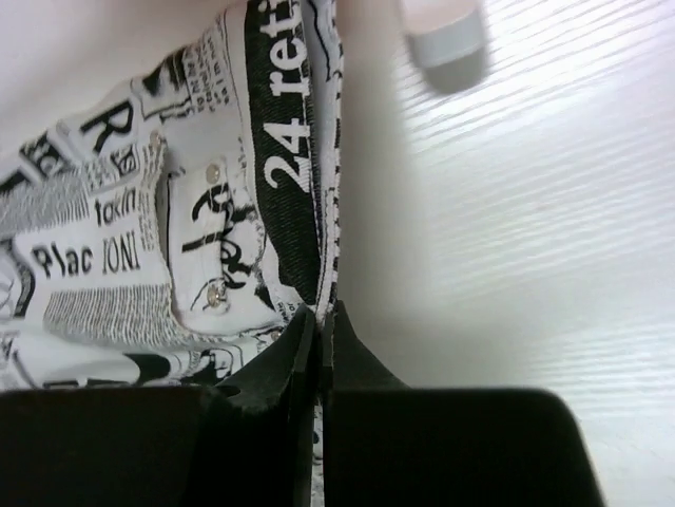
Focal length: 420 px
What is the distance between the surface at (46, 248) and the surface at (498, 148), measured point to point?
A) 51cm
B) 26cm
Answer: B
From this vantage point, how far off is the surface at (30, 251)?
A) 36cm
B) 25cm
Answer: B
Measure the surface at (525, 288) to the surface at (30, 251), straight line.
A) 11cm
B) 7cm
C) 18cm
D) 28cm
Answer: D
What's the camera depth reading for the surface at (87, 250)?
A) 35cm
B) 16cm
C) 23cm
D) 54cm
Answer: C
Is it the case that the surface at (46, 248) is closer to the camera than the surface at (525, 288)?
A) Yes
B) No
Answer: B
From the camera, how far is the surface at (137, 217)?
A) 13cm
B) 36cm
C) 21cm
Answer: C
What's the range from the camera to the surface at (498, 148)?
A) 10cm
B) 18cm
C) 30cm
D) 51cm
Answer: B
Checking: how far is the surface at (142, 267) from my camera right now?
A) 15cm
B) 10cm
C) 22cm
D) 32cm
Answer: C
